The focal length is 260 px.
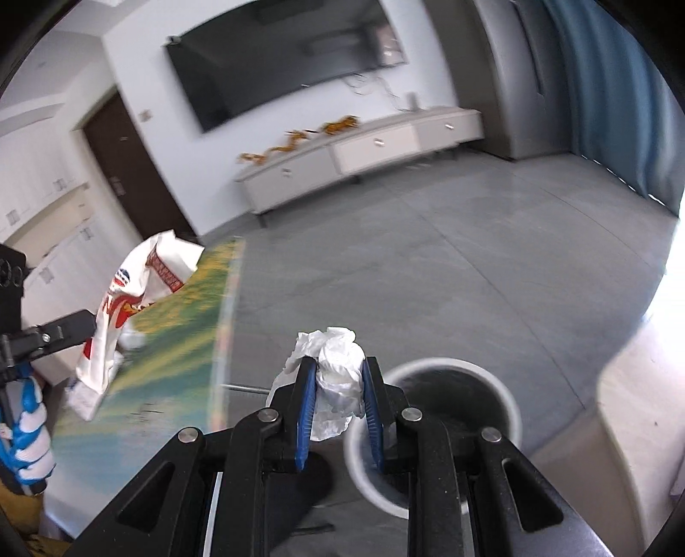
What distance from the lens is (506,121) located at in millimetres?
1212

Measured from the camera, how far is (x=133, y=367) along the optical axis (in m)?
0.32

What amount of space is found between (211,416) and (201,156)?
2.00 metres

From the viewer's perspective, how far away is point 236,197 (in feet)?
6.05

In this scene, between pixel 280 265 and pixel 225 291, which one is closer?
pixel 225 291

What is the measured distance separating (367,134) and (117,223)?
8.780 ft

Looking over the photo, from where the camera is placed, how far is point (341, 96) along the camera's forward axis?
4.913ft

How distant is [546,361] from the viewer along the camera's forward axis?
53.5cm

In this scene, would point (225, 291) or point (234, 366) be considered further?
point (234, 366)

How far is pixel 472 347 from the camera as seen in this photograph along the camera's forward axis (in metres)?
0.66

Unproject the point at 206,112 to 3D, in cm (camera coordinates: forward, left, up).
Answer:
(132.1, 91.1, 129.8)

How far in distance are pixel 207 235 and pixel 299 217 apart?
35.24 inches

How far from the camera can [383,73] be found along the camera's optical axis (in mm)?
1411

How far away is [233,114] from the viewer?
4.563ft

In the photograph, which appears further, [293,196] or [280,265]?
[293,196]

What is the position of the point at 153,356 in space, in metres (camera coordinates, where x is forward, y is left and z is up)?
(0.316, 0.275, -0.085)

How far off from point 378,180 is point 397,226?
720mm

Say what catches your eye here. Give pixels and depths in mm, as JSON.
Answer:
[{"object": "crumpled white wrapper", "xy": [336, 385], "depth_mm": 107}, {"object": "white bin", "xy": [464, 398], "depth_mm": 398}]
